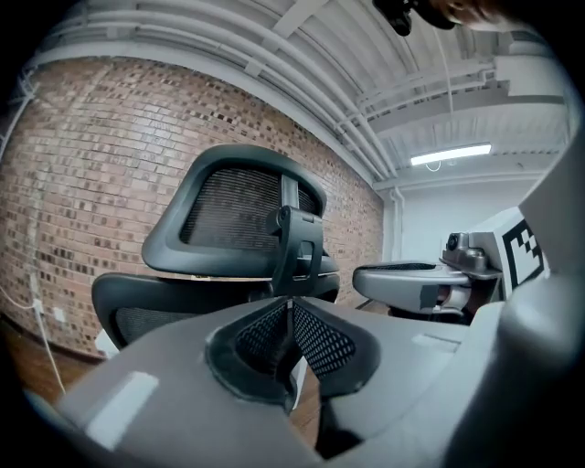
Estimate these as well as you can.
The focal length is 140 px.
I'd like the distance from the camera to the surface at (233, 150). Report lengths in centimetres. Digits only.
16.3
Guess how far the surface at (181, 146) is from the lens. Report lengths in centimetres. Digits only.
64.7
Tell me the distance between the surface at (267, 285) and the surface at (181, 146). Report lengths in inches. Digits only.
40.5
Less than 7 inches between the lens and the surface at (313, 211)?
No.
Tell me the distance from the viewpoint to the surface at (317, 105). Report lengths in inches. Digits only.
44.0
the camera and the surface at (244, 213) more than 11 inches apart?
No.
